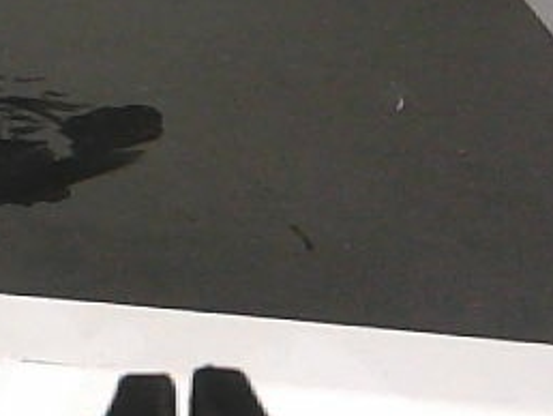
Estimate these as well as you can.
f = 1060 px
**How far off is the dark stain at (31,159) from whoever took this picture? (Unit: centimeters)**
Approximately 39 centimeters

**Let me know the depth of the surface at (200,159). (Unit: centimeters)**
Approximately 40 centimeters

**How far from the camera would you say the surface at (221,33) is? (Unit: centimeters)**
Approximately 54 centimeters

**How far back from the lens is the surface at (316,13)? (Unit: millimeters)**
Approximately 586 millimeters

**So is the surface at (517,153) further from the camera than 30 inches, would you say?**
No

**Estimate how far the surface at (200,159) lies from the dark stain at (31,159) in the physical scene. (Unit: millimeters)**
Approximately 64 millimeters

